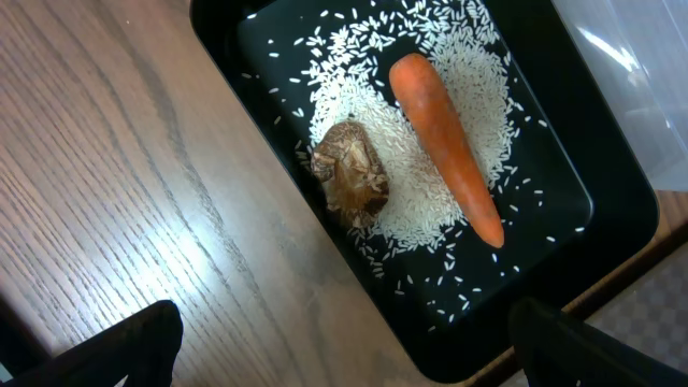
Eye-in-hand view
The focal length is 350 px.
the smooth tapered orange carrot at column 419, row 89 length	14cm
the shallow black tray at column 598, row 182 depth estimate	25cm
